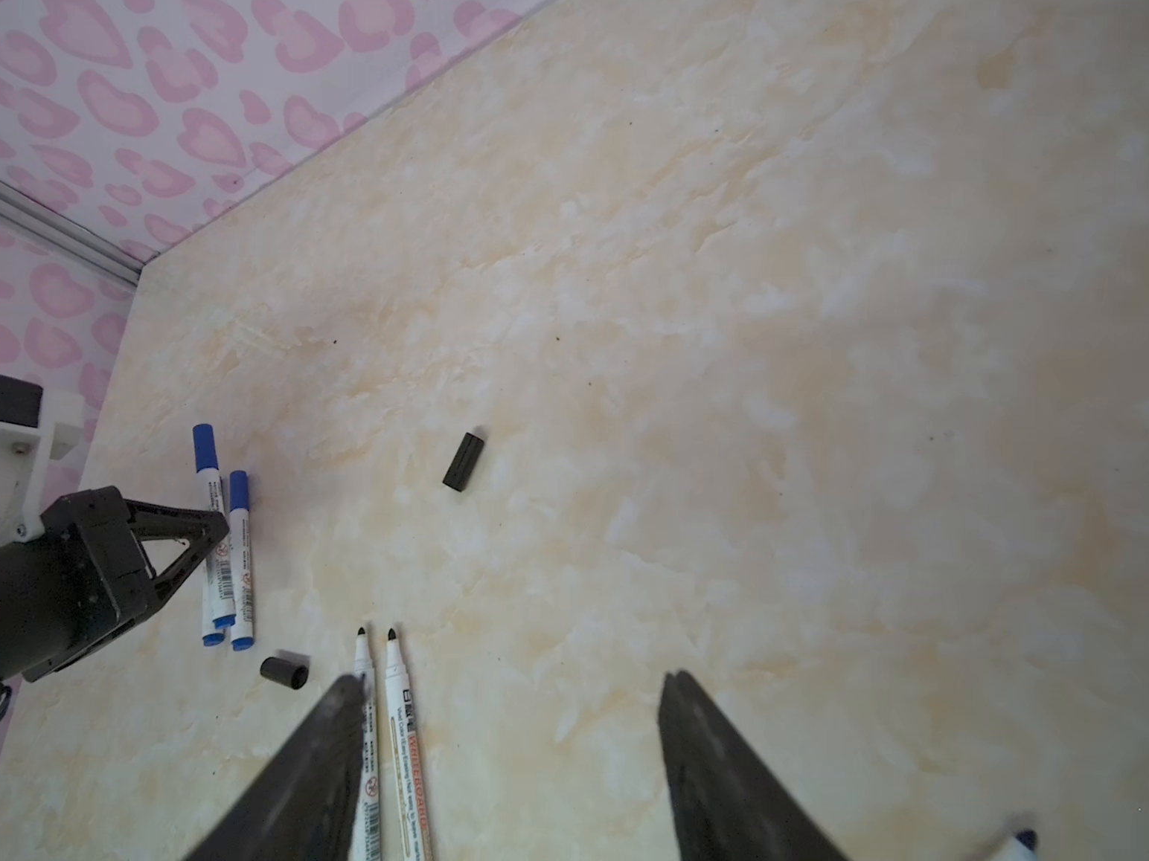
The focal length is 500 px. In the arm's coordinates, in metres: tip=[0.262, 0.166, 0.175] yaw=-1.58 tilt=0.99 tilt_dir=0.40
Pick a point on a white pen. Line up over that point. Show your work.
White pen: pixel (396, 673)
Where the gripper would land: (693, 668)
Error right in the image ~ -0.164 m
Error up in the image ~ -0.004 m
Image right, in the arm's axes = (cos(yaw), sin(yaw)) = (cos(-1.58), sin(-1.58)) = (-0.009, -1.000)
Image up, in the arm's axes = (-sin(yaw), cos(yaw)) = (1.000, -0.009)
Move = error right * image right + error up * image up = -0.164 * (-0.009, -1.000) + (-0.004) * (1.000, -0.009) = (-0.003, 0.164) m
New position = tip + move = (0.262, 0.166) + (-0.003, 0.164) = (0.259, 0.330) m
Length of the move = sqrt((-0.003)**2 + 0.164**2) = 0.164 m
Lined up already (within 0.02 m)? 0.164 >= 0.02, so no
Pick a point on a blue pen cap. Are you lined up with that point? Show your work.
Blue pen cap: pixel (202, 431)
Where the gripper would land: (693, 668)
Error right in the image ~ -0.358 m
Error up in the image ~ 0.165 m
Image right, in the arm's axes = (cos(yaw), sin(yaw)) = (cos(-1.58), sin(-1.58)) = (-0.009, -1.000)
Image up, in the arm's axes = (-sin(yaw), cos(yaw)) = (1.000, -0.009)
Move = error right * image right + error up * image up = -0.358 * (-0.009, -1.000) + 0.165 * (1.000, -0.009) = (0.168, 0.357) m
New position = tip + move = (0.262, 0.166) + (0.168, 0.357) = (0.430, 0.523) m
Length of the move = sqrt(0.168**2 + 0.357**2) = 0.395 m
Lined up (within 0.02 m)? 0.395 >= 0.02, so no
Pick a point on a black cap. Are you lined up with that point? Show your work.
Black cap: pixel (286, 673)
Where the gripper would land: (693, 668)
Error right in the image ~ -0.256 m
Error up in the image ~ -0.004 m
Image right, in the arm's axes = (cos(yaw), sin(yaw)) = (cos(-1.58), sin(-1.58)) = (-0.009, -1.000)
Image up, in the arm's axes = (-sin(yaw), cos(yaw)) = (1.000, -0.009)
Move = error right * image right + error up * image up = -0.256 * (-0.009, -1.000) + (-0.004) * (1.000, -0.009) = (-0.002, 0.256) m
New position = tip + move = (0.262, 0.166) + (-0.002, 0.256) = (0.260, 0.422) m
Length of the move = sqrt((-0.002)**2 + 0.256**2) = 0.256 m
Lined up (within 0.02 m)? 0.256 >= 0.02, so no
